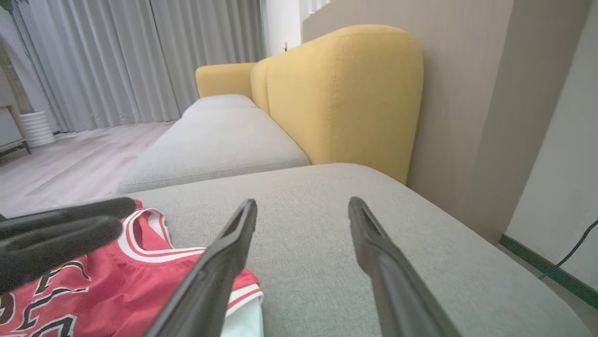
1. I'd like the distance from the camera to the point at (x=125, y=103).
3.17 metres.
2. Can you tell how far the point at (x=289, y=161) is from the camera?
0.70 metres.
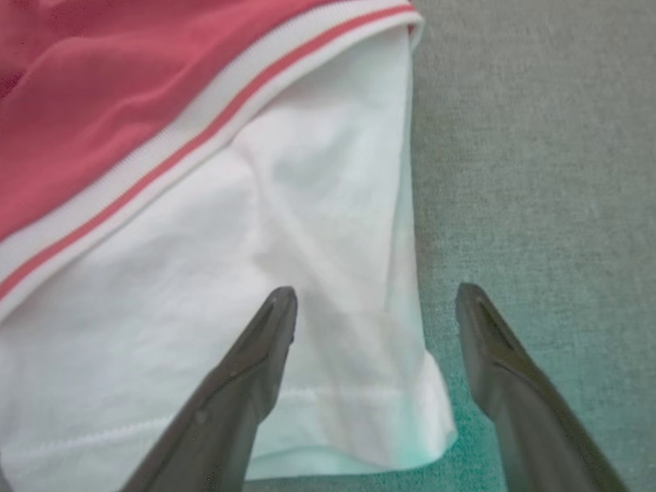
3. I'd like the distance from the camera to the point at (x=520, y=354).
0.08 metres.
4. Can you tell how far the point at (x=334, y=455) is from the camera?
0.11 metres.
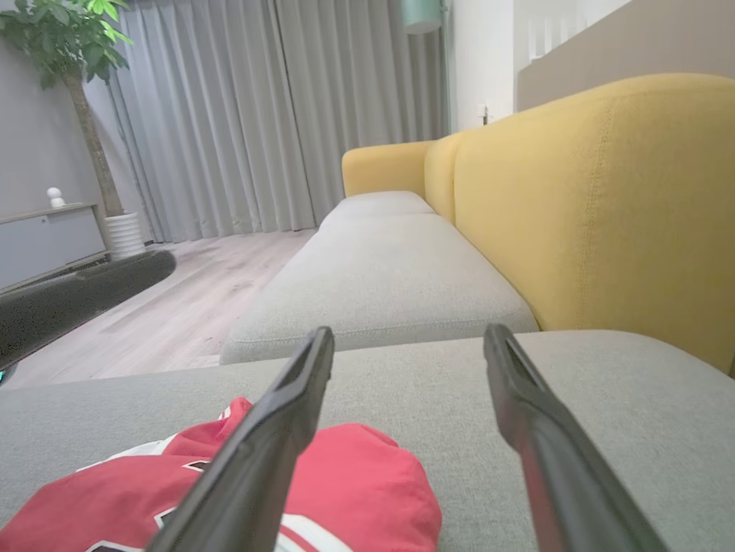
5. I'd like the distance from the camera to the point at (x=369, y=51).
3.45 metres.
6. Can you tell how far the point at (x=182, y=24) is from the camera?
3.41 metres.
